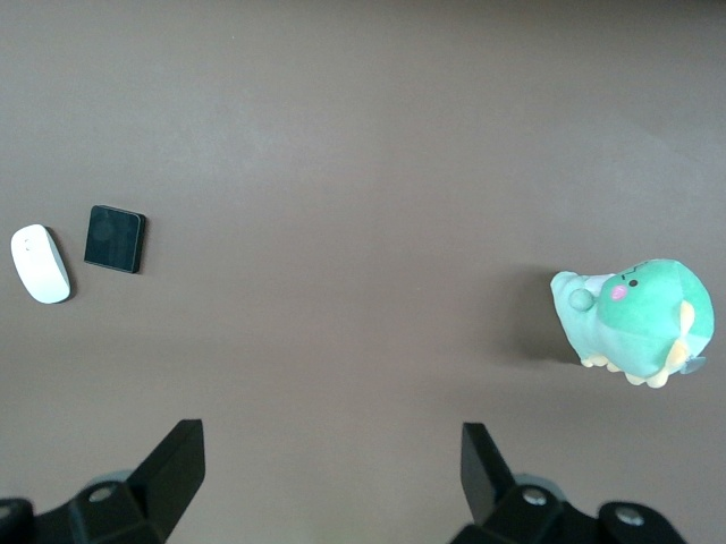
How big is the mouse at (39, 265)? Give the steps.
Real span ≈ 11.2 cm
Edges: (24, 228), (54, 303)
Span in the image = √((54 - 24)² + (303 - 228)²) = 81 px
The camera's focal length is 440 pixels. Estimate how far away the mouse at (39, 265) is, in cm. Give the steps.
Distance = focal length · real span / span in the image = 440 · 11.2 / 81 = 60.8 cm
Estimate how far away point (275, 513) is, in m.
0.66
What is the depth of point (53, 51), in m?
0.60
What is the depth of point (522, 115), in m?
0.58
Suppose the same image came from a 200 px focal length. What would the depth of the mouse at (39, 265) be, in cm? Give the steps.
Distance = focal length · real span / span in the image = 200 · 11.2 / 81 = 27.7 cm
